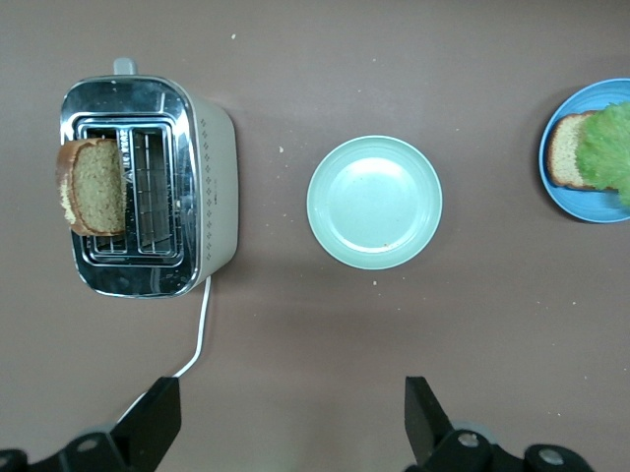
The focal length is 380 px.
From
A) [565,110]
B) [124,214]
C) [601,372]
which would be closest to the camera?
[124,214]

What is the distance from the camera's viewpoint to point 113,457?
0.319ft

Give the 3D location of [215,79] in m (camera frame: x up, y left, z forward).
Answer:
(0.244, 0.156, 0.573)

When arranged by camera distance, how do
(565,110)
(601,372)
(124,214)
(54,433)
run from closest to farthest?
(124,214) → (565,110) → (601,372) → (54,433)

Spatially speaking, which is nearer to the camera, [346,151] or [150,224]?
[150,224]

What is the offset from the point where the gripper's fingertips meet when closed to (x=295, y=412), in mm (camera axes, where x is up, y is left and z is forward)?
(-235, 28, 490)

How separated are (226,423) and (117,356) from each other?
0.732 feet

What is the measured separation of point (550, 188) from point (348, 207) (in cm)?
29.6

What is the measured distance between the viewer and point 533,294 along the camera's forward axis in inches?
23.52

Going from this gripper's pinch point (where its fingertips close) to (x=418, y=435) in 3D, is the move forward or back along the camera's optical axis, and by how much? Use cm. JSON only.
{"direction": "back", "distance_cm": 3.6}

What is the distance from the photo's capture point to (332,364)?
2.085 feet

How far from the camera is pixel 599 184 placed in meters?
0.538

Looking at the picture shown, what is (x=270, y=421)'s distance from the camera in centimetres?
66.0

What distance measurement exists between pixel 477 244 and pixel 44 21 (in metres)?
0.743

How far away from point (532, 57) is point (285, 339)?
1.862 feet

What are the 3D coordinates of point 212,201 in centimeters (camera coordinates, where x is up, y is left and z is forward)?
(4.8, 13.0, 46.7)

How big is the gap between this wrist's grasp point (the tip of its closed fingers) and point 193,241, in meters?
0.303

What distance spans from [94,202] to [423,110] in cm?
45.2

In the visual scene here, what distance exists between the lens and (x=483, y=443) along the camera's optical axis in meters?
0.103

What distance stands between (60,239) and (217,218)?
1.085 ft

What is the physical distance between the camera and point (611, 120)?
1.693ft

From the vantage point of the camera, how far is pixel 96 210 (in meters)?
0.409

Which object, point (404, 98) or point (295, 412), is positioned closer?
point (404, 98)

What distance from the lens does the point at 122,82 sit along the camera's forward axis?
0.402m

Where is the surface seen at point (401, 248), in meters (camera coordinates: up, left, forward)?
(-0.012, -0.127, 0.585)

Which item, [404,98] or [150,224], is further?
[404,98]

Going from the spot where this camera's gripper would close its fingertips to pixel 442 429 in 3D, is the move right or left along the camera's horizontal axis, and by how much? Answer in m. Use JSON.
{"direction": "right", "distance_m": 0.048}
